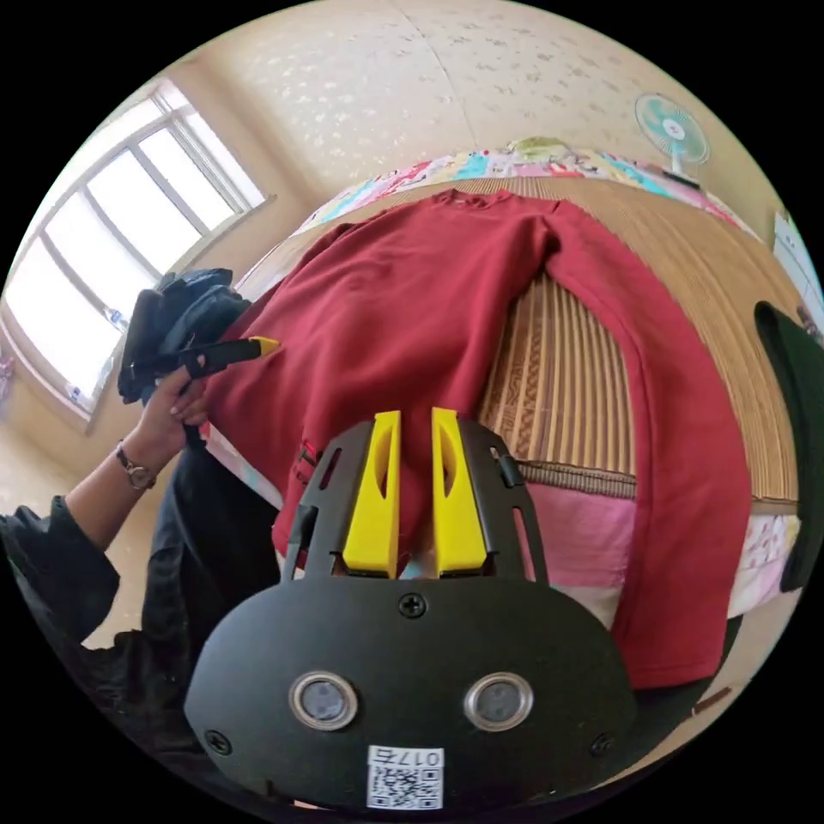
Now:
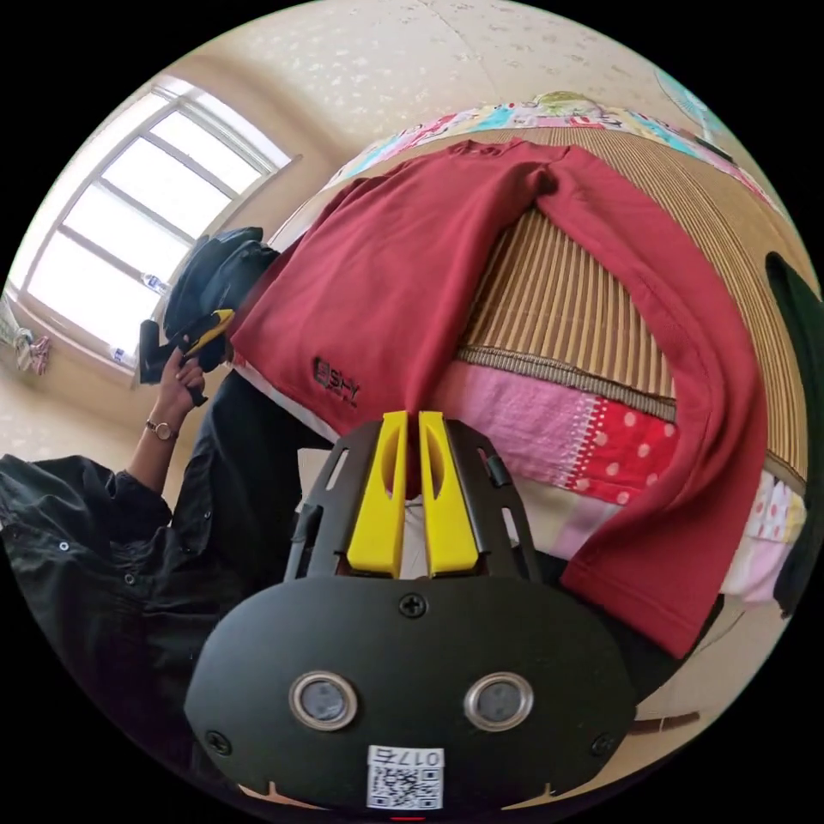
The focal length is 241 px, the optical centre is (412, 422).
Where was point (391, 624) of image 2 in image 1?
on the gripper
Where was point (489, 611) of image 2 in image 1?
on the gripper
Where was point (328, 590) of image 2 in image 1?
on the gripper
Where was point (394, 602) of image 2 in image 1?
on the gripper
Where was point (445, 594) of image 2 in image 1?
on the gripper
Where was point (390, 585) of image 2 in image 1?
on the gripper
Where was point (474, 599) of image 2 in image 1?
on the gripper
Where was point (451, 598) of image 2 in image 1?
on the gripper
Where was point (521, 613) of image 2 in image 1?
on the gripper
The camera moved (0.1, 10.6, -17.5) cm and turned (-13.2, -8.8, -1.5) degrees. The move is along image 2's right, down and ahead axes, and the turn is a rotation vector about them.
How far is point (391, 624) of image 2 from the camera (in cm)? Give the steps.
Same point in image 1: it moves with the camera, so can't triangulate
Depth ≈ 4.2 cm
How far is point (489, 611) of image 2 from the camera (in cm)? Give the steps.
Same point in image 1: it moves with the camera, so can't triangulate
Depth ≈ 4.3 cm
